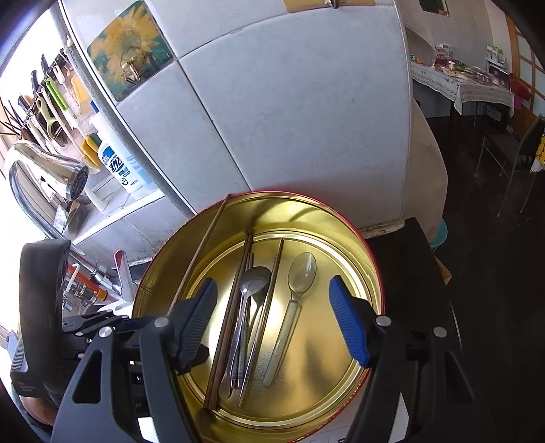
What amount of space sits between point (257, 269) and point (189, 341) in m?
0.196

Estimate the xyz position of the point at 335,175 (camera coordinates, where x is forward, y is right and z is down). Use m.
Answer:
(0.229, 0.069, -0.059)

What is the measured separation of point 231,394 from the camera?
0.174m

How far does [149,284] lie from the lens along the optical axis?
0.755ft

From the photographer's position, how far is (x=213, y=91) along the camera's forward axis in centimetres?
15.0

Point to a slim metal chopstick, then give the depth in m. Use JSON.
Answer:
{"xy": [266, 314], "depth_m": 0.228}

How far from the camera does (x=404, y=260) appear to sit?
0.873ft

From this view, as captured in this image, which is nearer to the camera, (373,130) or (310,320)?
(373,130)

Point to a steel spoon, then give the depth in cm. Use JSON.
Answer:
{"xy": [254, 283], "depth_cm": 24.9}

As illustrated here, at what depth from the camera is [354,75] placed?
13.7 cm

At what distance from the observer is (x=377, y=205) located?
268mm

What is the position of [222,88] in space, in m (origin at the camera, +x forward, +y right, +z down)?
(0.148, -0.046, -0.121)

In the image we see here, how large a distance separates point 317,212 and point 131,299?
372 millimetres

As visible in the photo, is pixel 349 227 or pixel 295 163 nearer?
pixel 349 227

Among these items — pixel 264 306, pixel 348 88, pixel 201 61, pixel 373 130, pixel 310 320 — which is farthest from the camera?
pixel 264 306

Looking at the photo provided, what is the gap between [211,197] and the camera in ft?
0.824

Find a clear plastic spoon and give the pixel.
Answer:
[300,279]

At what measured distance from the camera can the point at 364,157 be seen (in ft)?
0.682

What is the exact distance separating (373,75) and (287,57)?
0.079 meters

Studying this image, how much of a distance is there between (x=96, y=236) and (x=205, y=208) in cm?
39.2
